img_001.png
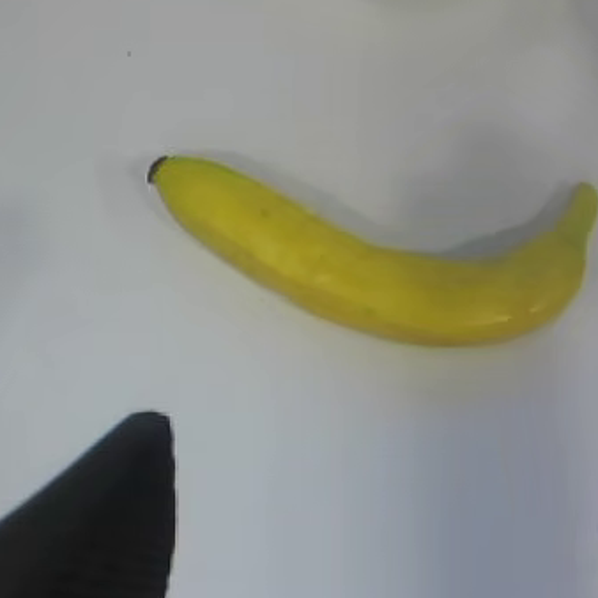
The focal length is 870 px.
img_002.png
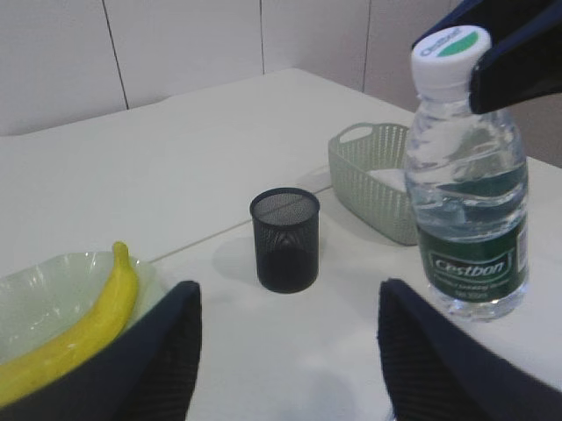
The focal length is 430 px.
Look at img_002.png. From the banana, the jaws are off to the right as seen in the photo.
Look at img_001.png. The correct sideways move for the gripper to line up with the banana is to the right.
